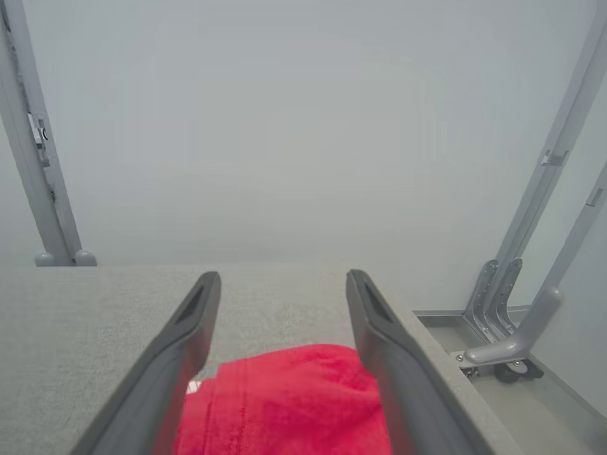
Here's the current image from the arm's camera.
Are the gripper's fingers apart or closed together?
They are apart.

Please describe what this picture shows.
Two grey gripper fingers are positioned over a red cloth on a grey surface, with pale panels and metal framing in the background.

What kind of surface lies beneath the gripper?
It is a flat, grey surface with a lightly speckled appearance.

Say the depth of the spot at column 484, row 214. Answer in millimeters. Just the number.
717

